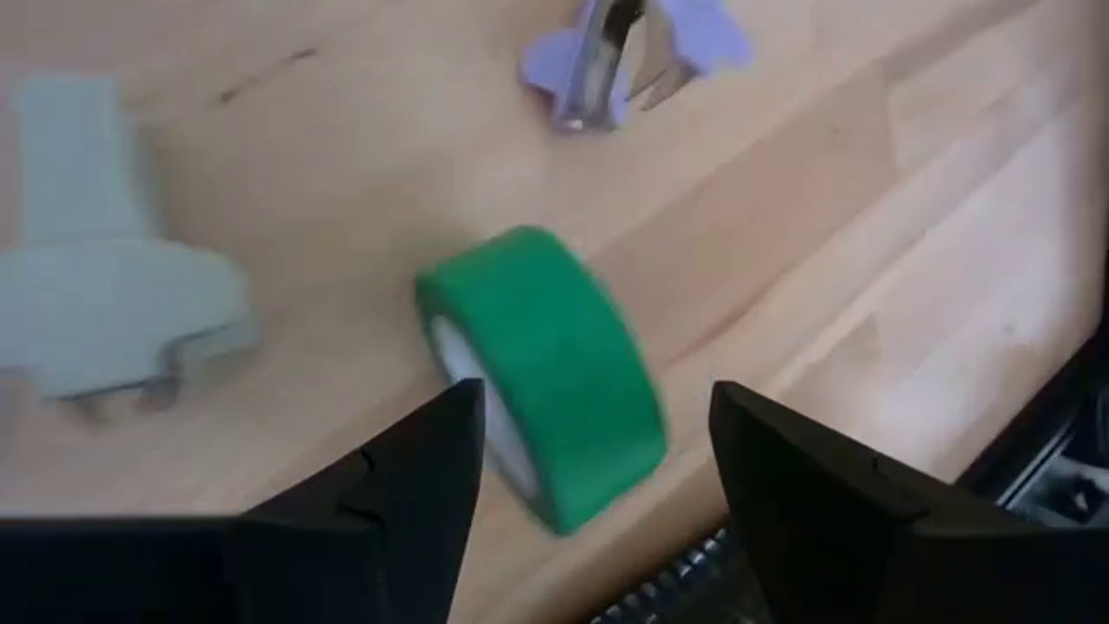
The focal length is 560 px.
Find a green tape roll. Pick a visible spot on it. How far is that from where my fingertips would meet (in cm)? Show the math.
Where the fingertips would meet: pixel (605, 407), depth: about 10.9 cm
Green tape roll: pixel (525, 330), depth: about 10.2 cm
Ahead = object depth - fingertip depth = 10.2 - 10.9 = -0.7 cm
Right of the fingertips: about -1.5 cm
Down from the fingertips: about -1.5 cm
Straight-line distance = sqrt(ahead^2 + right^2 + down^2) = sqrt((-0.7)^2 + (-1.5)^2 + (-1.5)^2) = 2.2 cm
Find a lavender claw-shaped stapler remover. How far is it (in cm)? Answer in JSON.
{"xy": [690, 40], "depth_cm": 10.8}
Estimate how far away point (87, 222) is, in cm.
7.8
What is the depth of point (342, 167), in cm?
12.1
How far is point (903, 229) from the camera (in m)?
0.223
